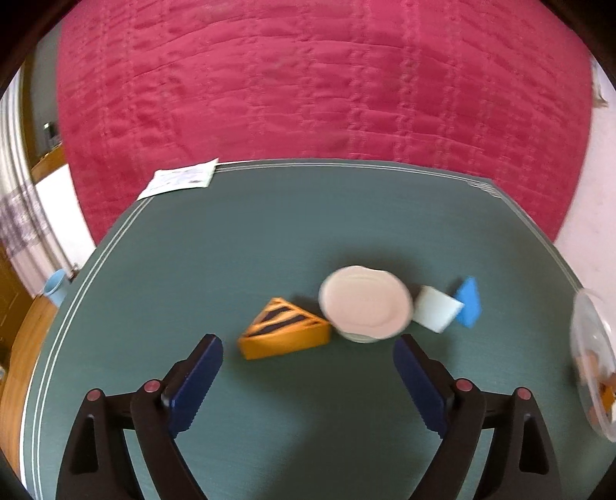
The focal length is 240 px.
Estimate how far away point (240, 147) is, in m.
0.423
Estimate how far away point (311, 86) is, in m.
0.346
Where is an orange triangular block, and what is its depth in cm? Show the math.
Position in the image: (283, 329)
Endpoints: (242, 334), (318, 316)
Size in pixels = √((318 − 242)² + (334 − 316)²) = 78 px
Real size ≈ 4.8 cm
Distance = focal length × real size / size in pixels = 240 × 4.8 / 78 = 14.8 cm
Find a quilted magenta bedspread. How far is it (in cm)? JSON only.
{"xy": [313, 66], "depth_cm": 31.7}
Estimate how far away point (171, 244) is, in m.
0.247
